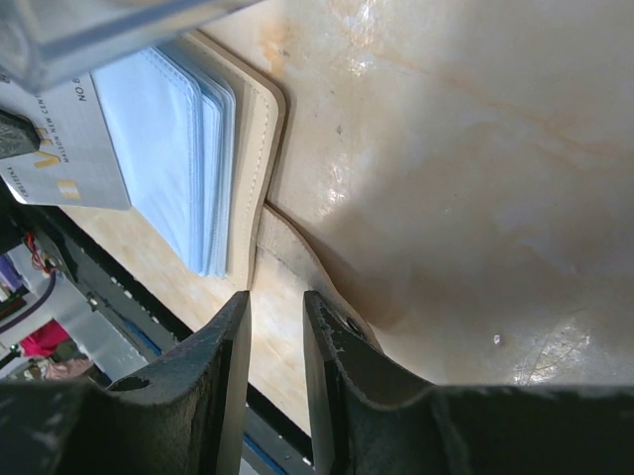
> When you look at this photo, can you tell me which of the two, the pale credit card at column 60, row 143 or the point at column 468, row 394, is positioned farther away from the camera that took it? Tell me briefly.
Looks like the pale credit card at column 60, row 143.
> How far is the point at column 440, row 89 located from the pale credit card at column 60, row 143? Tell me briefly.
Straight line: 156 mm.
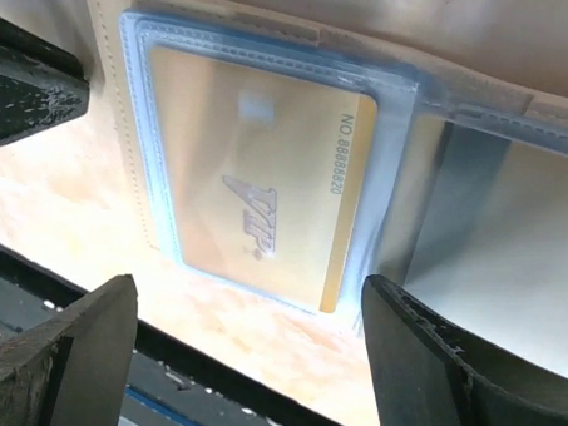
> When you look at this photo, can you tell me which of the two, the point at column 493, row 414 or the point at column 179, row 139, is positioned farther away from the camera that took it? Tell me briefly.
Looks like the point at column 179, row 139.
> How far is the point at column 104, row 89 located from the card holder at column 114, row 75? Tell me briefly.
Straight line: 9 mm.
